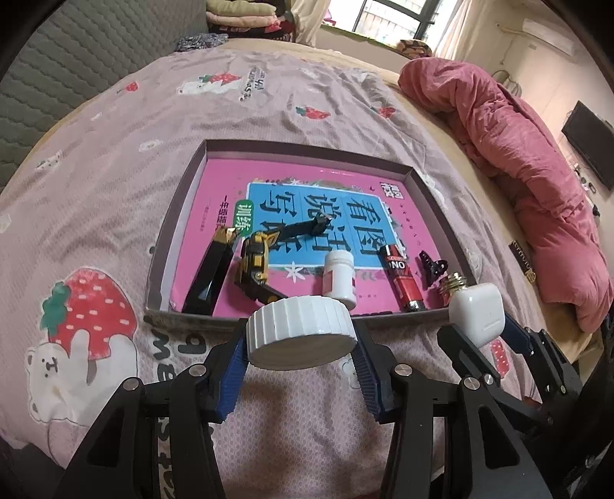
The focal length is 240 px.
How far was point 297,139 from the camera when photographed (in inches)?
13.40

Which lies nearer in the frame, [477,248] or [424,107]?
[477,248]

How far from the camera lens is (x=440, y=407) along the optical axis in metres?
0.06

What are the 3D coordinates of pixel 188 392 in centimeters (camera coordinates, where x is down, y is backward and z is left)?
(4.3, -6.3, 3.8)

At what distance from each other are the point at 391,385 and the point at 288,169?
0.28m

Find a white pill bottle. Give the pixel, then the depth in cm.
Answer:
(340, 278), 17.9 cm

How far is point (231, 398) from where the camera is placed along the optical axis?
0.252ft

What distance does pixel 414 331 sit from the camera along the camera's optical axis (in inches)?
8.14

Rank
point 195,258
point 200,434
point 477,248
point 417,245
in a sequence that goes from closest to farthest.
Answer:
1. point 200,434
2. point 195,258
3. point 417,245
4. point 477,248

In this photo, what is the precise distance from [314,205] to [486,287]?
0.625 feet

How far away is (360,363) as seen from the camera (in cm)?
9.4

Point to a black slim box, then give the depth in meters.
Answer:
(209, 275), 0.164 meters

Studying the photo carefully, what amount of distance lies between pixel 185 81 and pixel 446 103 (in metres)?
0.86

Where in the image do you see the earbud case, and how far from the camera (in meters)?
[478, 313], 0.119 meters

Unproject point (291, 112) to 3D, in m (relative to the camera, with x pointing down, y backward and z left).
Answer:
(-0.286, -0.384, 0.022)

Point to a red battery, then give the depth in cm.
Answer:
[401,276], 21.5 cm

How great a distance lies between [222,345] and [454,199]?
0.44 metres

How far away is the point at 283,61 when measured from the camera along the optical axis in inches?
22.38

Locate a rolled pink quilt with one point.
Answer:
[530,161]

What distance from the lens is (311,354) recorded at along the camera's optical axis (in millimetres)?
101

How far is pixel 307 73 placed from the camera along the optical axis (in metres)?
0.54

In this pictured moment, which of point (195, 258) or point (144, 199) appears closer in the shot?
point (195, 258)

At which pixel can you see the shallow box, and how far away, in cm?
(173, 230), 18.6 cm
